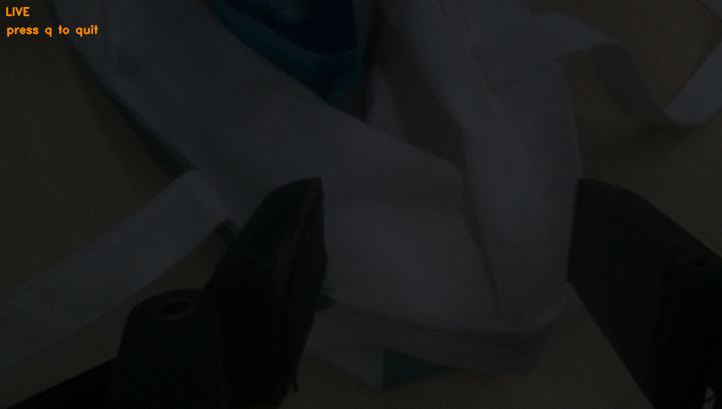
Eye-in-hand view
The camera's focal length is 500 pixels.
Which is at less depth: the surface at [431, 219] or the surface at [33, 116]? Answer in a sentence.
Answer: The nearer one is the surface at [431, 219].
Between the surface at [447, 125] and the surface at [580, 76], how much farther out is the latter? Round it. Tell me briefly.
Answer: Around 7 centimeters deeper.
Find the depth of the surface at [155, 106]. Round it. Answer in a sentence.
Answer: It's 24 centimeters away.
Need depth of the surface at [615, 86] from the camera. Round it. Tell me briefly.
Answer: Estimated at 22 centimeters.
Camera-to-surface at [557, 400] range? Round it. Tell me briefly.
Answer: 21 centimeters, roughly.
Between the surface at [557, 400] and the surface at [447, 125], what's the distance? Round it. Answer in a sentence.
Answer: I'd say 13 centimeters.
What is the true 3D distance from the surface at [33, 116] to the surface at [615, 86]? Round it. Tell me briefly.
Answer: approx 29 centimeters
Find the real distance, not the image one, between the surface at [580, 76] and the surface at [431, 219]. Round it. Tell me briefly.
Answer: Approximately 14 centimeters.
